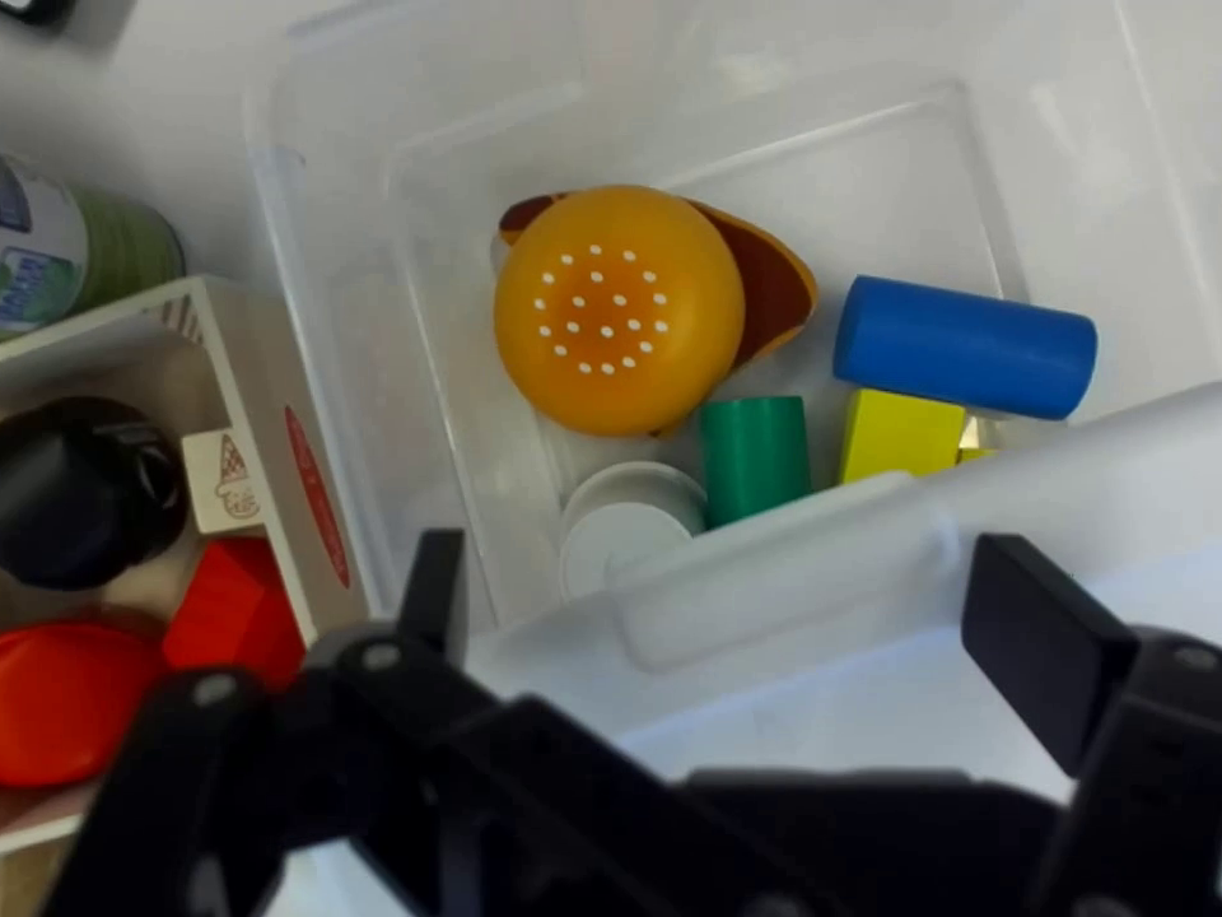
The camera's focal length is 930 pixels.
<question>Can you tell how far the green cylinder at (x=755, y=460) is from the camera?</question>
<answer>25.0 cm.</answer>
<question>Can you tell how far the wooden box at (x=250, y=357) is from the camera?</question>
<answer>25.2 cm.</answer>
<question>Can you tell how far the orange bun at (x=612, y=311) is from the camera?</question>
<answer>25.3 cm.</answer>
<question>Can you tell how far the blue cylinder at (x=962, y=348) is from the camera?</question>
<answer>24.4 cm.</answer>
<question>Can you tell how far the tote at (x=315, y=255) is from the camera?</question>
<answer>19.9 cm.</answer>
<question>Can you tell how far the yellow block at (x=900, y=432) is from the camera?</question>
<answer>25.8 cm.</answer>
